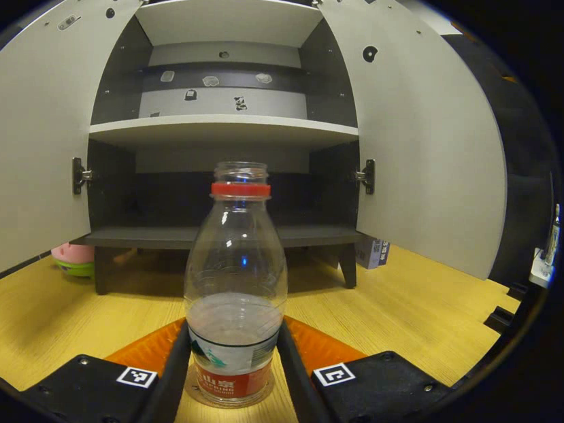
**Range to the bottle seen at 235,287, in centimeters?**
9.2 centimeters

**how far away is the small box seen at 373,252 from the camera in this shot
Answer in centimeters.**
48.2 centimeters

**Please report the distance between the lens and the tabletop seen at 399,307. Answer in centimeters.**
32.9 centimeters

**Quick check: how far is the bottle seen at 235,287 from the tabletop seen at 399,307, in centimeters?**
37.8 centimeters

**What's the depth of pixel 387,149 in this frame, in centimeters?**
29.5 centimeters

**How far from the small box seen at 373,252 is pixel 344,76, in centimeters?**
44.7 centimeters

